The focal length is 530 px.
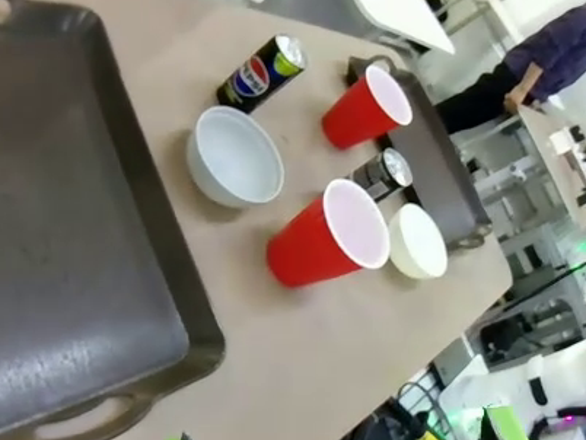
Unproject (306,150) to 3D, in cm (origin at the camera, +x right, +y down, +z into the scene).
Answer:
(1.8, -9.4, 71.6)

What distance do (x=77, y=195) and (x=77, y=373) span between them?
0.494 feet

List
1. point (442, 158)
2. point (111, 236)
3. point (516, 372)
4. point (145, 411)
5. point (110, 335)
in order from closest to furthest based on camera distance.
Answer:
1. point (145, 411)
2. point (110, 335)
3. point (111, 236)
4. point (516, 372)
5. point (442, 158)

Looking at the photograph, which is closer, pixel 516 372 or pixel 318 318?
pixel 318 318

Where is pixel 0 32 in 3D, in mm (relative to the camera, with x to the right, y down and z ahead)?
(-278, -178, 428)

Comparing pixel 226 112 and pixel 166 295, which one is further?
pixel 226 112

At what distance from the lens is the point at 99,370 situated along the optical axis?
374mm

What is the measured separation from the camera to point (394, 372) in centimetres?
63.9

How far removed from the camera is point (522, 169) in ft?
7.913

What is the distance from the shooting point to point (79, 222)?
417 millimetres

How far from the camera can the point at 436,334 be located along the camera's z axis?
756 mm

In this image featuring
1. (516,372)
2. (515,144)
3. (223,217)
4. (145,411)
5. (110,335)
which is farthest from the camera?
(515,144)

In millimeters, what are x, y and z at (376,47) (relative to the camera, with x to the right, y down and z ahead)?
(181, -378, 1106)

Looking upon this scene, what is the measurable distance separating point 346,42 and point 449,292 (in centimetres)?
51.0

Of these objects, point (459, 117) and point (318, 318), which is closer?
point (318, 318)

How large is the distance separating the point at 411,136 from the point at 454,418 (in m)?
0.558

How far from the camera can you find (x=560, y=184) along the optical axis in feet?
7.112

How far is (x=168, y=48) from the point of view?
59.9 cm

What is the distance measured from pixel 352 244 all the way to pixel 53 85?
1.070ft

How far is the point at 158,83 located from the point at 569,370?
826mm

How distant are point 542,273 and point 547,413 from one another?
1.692 metres

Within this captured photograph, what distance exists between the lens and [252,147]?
57.9 cm

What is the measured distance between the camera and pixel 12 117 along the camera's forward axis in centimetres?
40.6
